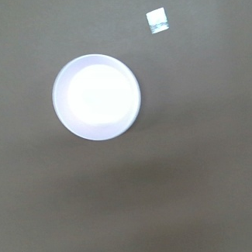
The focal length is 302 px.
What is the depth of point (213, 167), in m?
0.49
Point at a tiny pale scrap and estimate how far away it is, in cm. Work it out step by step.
Position in the image: (157, 18)
Opposite edges: (154, 10), (161, 31)
Apparent size = sqrt((161 - 154)**2 + (31 - 10)**2) = 22 px
Real size ~ 3.0 cm
Distance from the camera = focal length * real size / apparent size = 302 * 3.0 / 22 = 41.2 cm
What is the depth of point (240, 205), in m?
0.51
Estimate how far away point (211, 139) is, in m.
0.48
